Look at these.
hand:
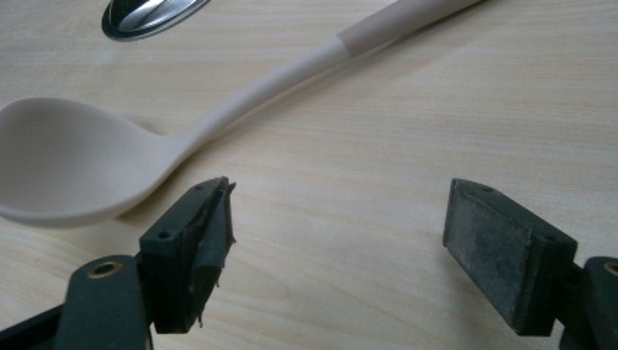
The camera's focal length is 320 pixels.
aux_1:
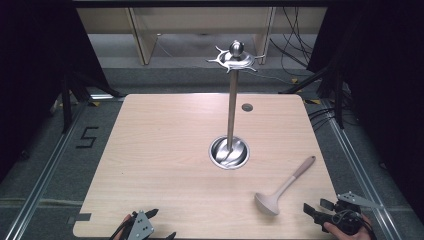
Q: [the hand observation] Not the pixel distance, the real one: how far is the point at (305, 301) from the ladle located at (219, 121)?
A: 10.5 cm.
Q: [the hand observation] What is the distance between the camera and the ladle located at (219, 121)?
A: 17.5 cm.
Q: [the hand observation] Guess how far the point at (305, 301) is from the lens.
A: 12.3 cm.
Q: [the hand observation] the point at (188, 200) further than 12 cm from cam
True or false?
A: False.
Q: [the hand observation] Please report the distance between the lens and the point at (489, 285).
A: 7.6 cm.
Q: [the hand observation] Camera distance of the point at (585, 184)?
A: 11.3 cm.
